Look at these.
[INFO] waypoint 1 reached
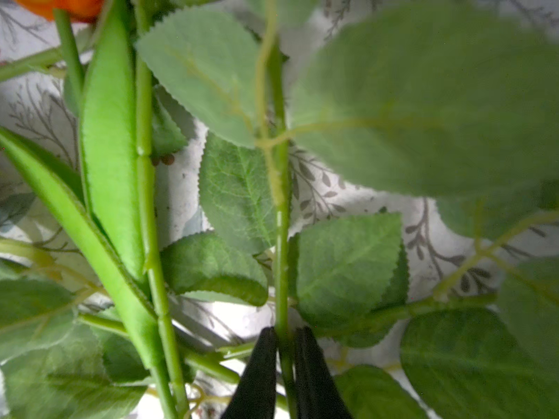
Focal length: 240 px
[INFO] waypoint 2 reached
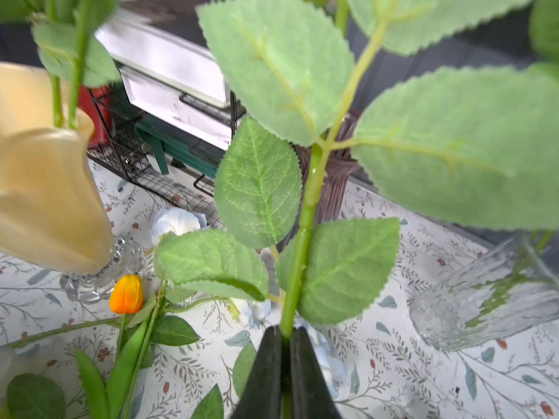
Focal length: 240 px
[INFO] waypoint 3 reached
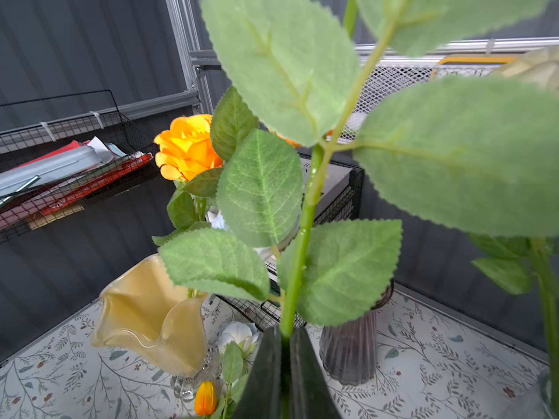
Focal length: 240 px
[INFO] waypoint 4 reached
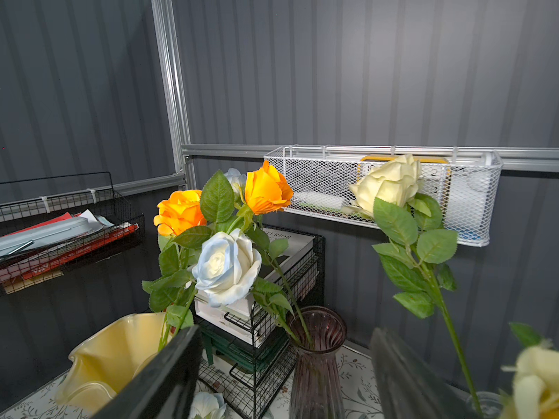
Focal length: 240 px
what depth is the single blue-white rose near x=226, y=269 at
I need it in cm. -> 25.7
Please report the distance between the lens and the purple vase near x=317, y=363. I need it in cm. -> 34.3
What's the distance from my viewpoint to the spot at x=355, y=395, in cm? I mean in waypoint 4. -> 48.9
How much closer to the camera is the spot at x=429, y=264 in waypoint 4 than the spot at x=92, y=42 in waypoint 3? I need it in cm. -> 24.9
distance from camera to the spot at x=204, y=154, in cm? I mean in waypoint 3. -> 20.8
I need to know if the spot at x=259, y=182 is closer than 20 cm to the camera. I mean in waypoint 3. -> Yes.
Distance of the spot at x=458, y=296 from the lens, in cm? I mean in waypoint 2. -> 27.3
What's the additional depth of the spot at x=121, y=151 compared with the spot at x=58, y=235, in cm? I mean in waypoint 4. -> 21.4
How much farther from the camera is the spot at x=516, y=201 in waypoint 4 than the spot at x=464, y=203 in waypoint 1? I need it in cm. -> 28.8
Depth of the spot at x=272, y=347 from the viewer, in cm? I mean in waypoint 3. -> 7.5
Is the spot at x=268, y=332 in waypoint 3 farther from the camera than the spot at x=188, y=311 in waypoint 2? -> No.
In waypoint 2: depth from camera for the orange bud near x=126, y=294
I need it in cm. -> 28.8
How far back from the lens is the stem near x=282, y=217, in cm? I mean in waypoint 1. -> 8.8
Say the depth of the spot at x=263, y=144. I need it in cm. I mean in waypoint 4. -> 63.5
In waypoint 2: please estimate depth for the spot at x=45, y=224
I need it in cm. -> 20.0
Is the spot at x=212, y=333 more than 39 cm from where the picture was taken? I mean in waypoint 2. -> No.
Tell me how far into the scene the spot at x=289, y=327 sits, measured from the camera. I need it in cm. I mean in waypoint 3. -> 8.5
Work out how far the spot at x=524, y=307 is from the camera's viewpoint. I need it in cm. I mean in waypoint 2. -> 21.3
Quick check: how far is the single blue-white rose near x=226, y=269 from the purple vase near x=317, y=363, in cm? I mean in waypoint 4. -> 20.5
